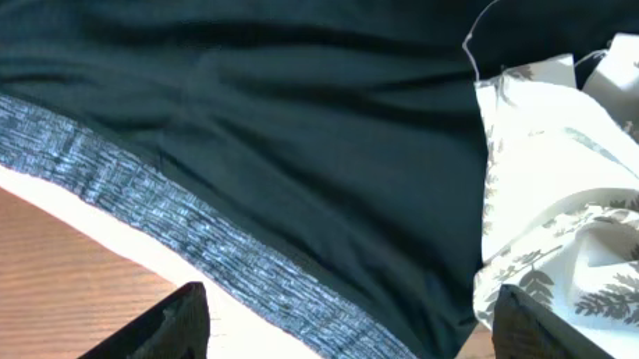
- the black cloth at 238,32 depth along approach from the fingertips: 18.0 centimeters.
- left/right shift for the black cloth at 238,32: 6.3 centimeters to the left.
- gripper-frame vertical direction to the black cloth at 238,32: Up.
